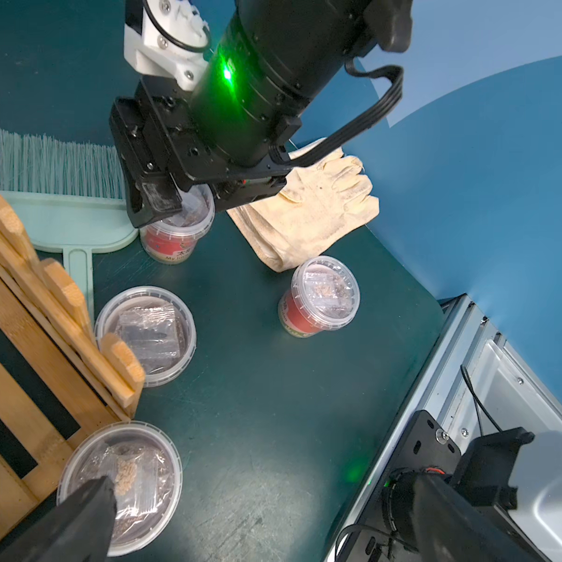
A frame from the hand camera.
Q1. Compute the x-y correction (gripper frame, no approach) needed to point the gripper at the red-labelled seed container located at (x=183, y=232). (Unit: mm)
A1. 61 mm to the left and 24 mm up.

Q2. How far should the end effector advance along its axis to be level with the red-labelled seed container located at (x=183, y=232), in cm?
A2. 17.8 cm.

